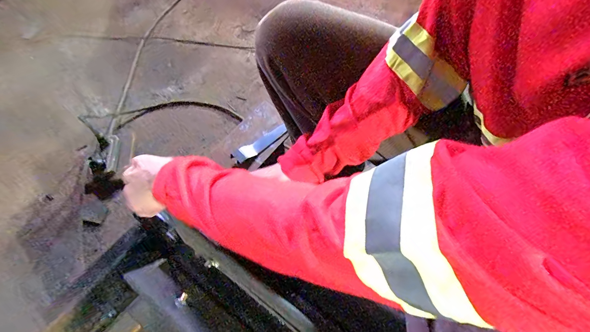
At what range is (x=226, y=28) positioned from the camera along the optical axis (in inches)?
46.32

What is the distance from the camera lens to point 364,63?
0.47 metres

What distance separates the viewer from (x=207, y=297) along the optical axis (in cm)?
38.2

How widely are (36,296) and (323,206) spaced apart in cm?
77.1

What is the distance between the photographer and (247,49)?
3.479ft

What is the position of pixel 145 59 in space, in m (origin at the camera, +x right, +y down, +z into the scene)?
(-0.542, -0.385, 1.054)

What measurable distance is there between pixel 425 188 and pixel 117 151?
85.4 cm

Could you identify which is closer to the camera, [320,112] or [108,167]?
[320,112]

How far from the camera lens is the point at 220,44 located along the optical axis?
111.5 centimetres

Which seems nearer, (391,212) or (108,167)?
(391,212)

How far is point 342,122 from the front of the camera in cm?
36.7

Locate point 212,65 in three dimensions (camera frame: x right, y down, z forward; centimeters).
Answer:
(-29.3, -36.0, 104.2)

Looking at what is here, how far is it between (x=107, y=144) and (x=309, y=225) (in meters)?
0.81

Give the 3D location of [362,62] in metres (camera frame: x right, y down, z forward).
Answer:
(0.107, -0.165, 0.465)

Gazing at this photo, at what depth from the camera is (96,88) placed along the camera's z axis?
1.08 m

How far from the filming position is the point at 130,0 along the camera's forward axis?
1.28m

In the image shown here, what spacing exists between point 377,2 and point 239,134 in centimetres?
96.4

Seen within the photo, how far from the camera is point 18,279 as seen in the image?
0.63 m

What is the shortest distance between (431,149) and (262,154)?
43.2cm

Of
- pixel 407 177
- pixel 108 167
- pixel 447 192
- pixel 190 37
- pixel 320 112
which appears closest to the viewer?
pixel 447 192

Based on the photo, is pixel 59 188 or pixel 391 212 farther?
pixel 59 188

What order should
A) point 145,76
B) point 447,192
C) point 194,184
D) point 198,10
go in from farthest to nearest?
point 198,10 > point 145,76 > point 194,184 > point 447,192

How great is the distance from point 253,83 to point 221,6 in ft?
1.94
